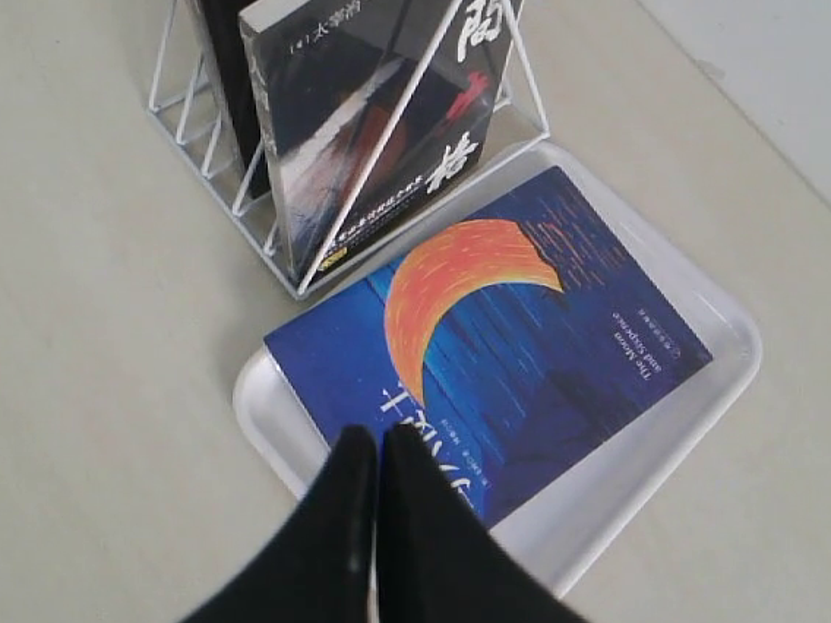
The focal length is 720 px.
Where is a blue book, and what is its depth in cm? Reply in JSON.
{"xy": [496, 340], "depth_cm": 39.8}
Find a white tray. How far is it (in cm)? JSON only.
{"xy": [688, 411], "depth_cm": 40.6}
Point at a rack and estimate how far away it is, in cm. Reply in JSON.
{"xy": [324, 247], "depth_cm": 37.2}
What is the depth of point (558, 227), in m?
0.427
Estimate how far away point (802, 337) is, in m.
0.435
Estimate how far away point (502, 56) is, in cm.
36.8
